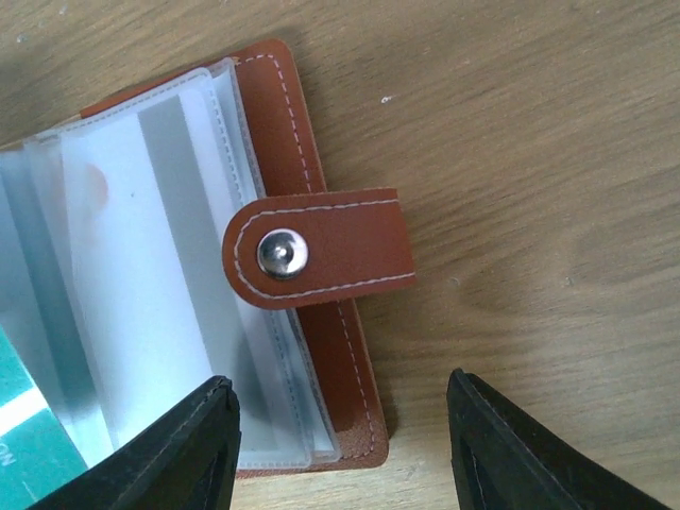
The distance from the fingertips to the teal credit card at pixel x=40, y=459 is 0.07 m.
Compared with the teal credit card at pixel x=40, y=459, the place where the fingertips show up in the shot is higher.
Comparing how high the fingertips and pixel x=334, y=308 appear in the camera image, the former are lower.
